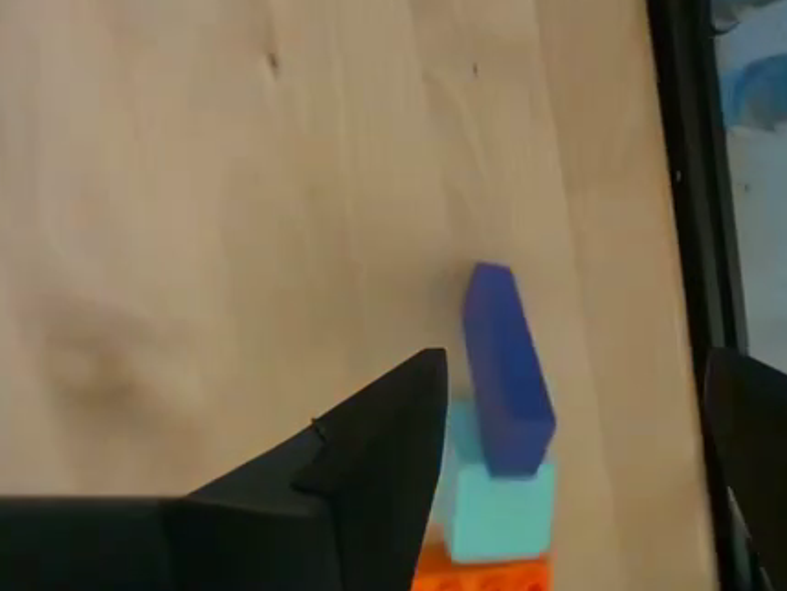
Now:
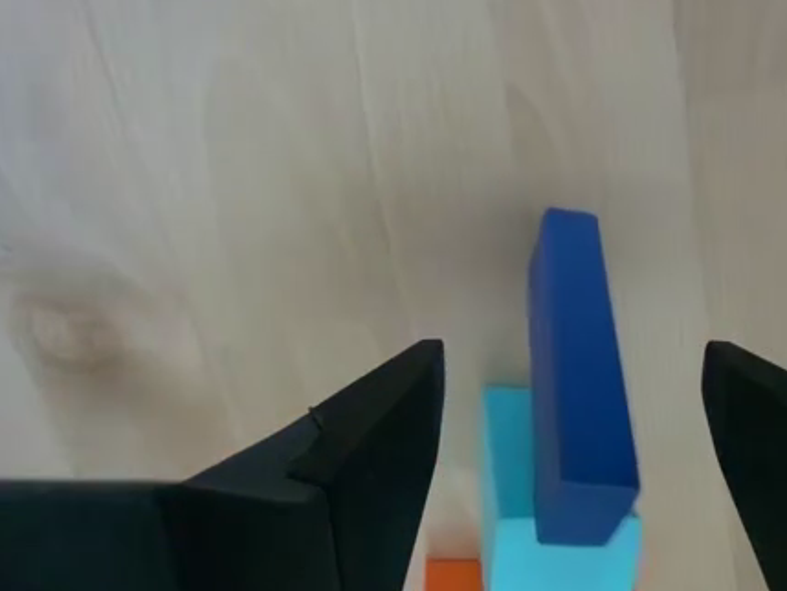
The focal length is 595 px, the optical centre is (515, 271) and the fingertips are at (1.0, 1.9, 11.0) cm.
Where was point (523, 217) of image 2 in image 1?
[456, 269]
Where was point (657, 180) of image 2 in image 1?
[550, 243]
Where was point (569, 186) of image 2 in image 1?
[489, 248]
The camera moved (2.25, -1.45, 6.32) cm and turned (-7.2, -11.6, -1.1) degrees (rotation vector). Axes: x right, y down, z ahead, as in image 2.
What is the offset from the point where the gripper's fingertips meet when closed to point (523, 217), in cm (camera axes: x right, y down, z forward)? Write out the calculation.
Match in image 1: (456, 269)
Lens distortion: small
Corrected for the turn = (456, 269) rotated by (7.2, 11.6, 1.1) degrees = (578, 194)
Shift in x = 578 - 523 = 55 px
Pixels from centre = 578 - 515 = 63 px
Depth = (focal length * move right - pixels from centre * move ahead) / shift = (595 * 2.25 - 63 * 6.32) / 55 = (1338.75 - 398.16) / 55 = 940.59 / 55 = 17.1 cm
Right of the camera = (x - centre x) * depth / focal length = (523 - 515) * 17.1 / 595 = 0.2 cm
Down from the camera = (y - centre y) * depth / focal length = (217 - 271) * 17.1 / 595 = -1.6 cm
From the fingertips = (right, down, depth) - fingertips = (0.2, -1.6, 17.1) - (1.0, 1.9, 11.0) = (-0.8, -3.5, 6.1) cm
Between the fingers? no
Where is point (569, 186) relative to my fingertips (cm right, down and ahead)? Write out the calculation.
Match in image 1: (489, 248)
Lens distortion: small
Corrected for the turn = (489, 248) rotated by (7.2, 11.6, 1.1) degrees = (612, 172)
Shift in x = 612 - 569 = 43 px
Pixels from centre = 612 - 515 = 97 px
Depth = (focal length * move right - pixels from centre * move ahead) / shift = (595 * 2.25 - 97 * 6.32) / 43 = (1338.75 - 613.04) / 43 = 725.71 / 43 = 16.9 cm
Right of the camera = (x - centre x) * depth / focal length = (569 - 515) * 16.9 / 595 = 1.5 cm
Down from the camera = (y - centre y) * depth / focal length = (186 - 271) * 16.9 / 595 = -2.4 cm
From the fingertips = (right, down, depth) - fingertips = (1.5, -2.4, 16.9) - (1.0, 1.9, 11.0) = (0.5, -4.3, 5.9) cm
Between the fingers? no
